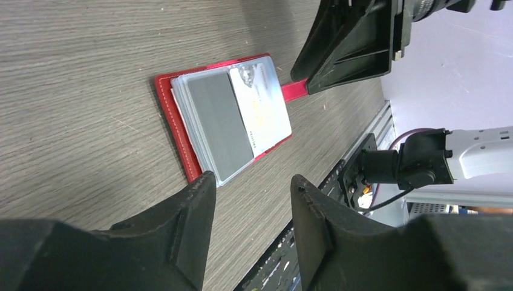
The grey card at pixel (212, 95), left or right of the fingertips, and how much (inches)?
left: 1.3 inches
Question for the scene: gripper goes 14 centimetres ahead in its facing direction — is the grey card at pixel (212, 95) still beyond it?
no
